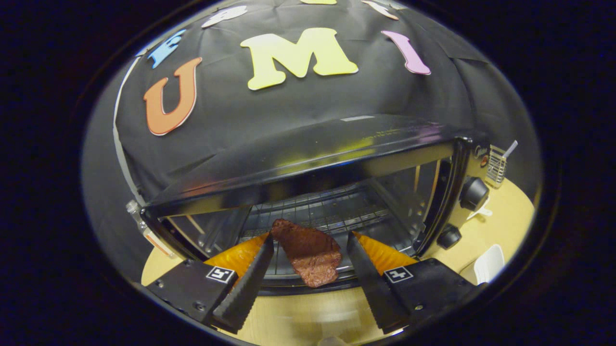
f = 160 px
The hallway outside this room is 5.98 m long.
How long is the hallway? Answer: 5.98 m
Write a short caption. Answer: A gripper holds a reddish-brown piece of what looks like meat in front of an open toaster oven.
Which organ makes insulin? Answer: The pancreas
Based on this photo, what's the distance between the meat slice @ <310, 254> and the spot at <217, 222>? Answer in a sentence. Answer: The 3D distance between the meat slice @ <310, 254> and the spot at <217, 222> comes to 5.0 inches.
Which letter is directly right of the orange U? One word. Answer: M
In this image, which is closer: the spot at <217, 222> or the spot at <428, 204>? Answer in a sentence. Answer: Weighing the spot at <217, 222> against the spot at <428, 204> for camera distance, the nearer is the spot at <428, 204>.
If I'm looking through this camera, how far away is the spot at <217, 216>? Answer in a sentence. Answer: The z-distance from the camera to the spot at <217, 216> is 6.7 inches.
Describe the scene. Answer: A two-fingered gripper with orange pads is at the front of an open black toaster oven, with a reddish-brown, meat-like piece between its fingers. The oven sits on a light wooden table. Behind it, a black cloth is decorated with colourful letters, including an orange U and a yellow M.
